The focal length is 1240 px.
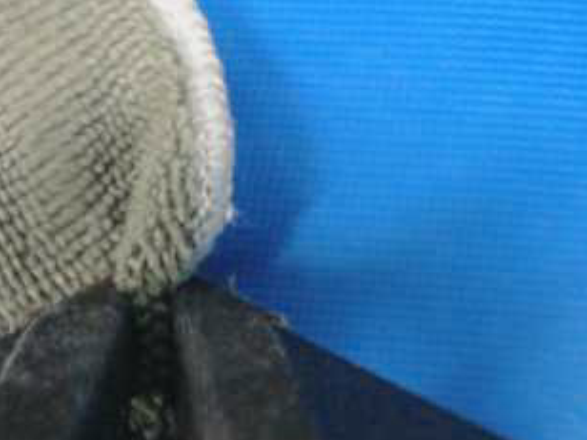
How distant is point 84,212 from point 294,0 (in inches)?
1.54

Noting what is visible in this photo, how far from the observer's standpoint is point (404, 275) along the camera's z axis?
0.16 metres

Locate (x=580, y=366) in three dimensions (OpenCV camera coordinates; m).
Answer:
(0.037, 0.019, 0.164)

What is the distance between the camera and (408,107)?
163 millimetres

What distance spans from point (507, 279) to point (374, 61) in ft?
0.11

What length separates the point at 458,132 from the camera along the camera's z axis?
16.4 centimetres

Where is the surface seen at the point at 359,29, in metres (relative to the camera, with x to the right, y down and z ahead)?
(0.008, -0.025, 0.163)

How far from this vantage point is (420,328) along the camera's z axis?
16.1 cm

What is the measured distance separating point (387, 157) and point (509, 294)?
2.4 centimetres

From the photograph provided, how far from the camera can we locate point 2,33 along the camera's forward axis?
0.17m

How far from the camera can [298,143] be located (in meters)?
0.16

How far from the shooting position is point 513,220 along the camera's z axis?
0.538 ft

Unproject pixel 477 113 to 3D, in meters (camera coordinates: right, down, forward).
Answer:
(0.024, -0.014, 0.164)

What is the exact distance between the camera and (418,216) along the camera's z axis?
0.533ft

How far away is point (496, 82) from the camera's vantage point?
16.5 centimetres

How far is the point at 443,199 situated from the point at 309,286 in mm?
21
